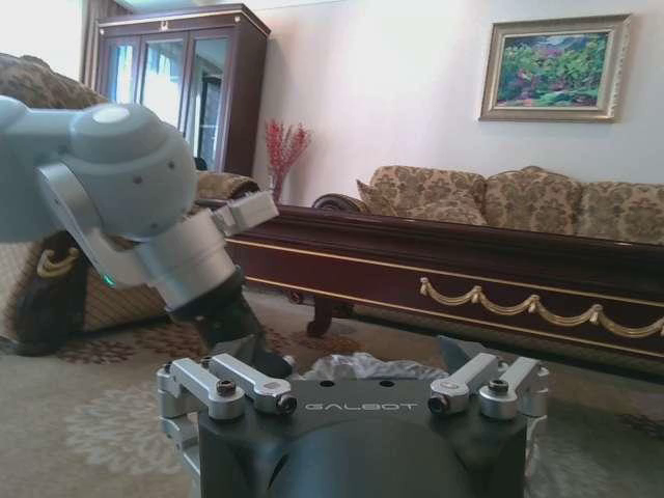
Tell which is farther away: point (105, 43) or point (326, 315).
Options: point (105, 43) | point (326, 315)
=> point (105, 43)
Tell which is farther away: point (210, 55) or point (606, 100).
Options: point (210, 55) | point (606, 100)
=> point (210, 55)
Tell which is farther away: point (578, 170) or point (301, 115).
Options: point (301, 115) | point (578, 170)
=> point (301, 115)
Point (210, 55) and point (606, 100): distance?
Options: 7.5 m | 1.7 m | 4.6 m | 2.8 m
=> 2.8 m
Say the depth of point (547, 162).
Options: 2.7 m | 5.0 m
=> 2.7 m
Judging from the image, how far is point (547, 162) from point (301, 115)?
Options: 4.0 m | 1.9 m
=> 1.9 m
